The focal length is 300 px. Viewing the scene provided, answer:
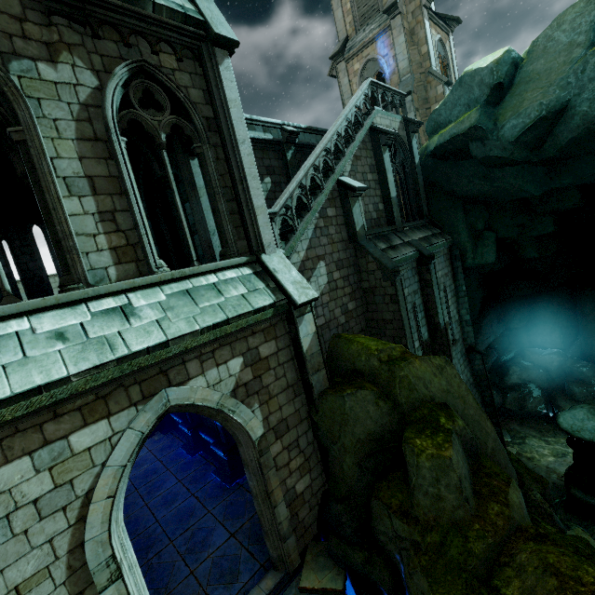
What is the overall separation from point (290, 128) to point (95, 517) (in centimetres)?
1342

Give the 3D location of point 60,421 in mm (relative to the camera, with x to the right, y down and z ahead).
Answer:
(-3551, 1854, 4466)

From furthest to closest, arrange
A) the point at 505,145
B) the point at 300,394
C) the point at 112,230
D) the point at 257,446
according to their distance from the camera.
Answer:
the point at 505,145, the point at 300,394, the point at 257,446, the point at 112,230

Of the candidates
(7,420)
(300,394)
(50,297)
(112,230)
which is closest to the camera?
(7,420)

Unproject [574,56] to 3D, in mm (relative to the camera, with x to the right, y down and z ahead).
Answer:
(8105, -7038, 8687)

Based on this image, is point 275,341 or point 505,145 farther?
point 505,145

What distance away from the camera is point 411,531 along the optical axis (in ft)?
17.9

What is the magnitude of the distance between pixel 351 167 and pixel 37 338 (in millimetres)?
11512

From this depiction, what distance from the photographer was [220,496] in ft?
32.6

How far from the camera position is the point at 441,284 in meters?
15.1

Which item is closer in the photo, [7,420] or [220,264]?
[7,420]

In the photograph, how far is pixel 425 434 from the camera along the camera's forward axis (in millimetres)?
6099

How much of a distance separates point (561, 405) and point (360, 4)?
2993 cm

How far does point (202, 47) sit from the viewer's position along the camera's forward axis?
7.06 metres

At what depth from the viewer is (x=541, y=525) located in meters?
6.45

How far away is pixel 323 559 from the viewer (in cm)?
705

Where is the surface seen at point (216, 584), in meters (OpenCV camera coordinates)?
(-1.94, 6.88, 7.14)

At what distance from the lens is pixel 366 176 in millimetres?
12884

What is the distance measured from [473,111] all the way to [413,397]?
35.3 feet

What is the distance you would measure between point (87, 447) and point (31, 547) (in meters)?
1.34

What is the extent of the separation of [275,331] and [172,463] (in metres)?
9.31

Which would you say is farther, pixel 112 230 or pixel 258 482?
pixel 258 482

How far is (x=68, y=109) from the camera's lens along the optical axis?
538 centimetres
